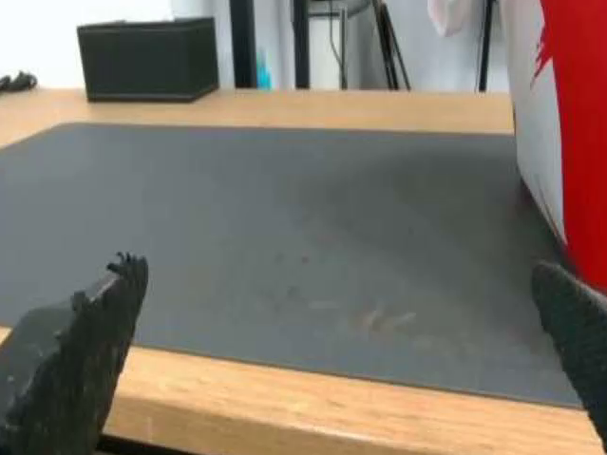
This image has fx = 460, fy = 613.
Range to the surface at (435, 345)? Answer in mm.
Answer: 256 mm
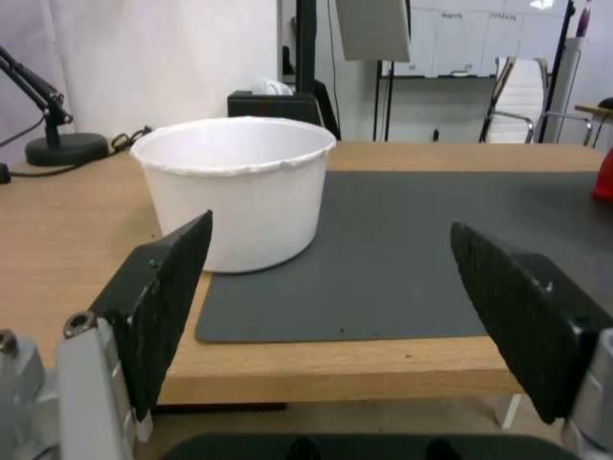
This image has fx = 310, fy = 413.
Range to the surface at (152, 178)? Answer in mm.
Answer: 293 mm
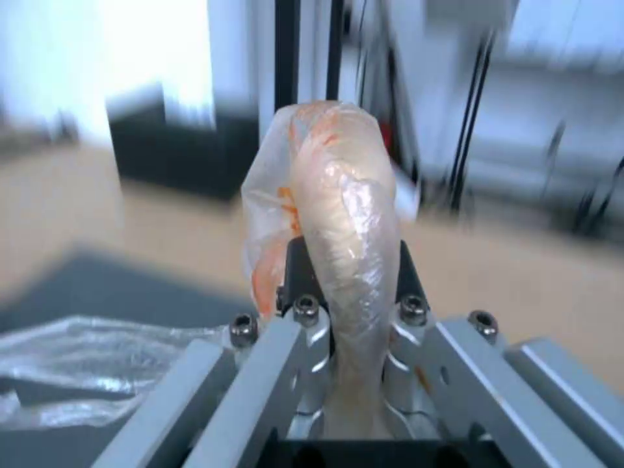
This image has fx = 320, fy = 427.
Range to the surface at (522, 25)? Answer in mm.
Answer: 2078 mm
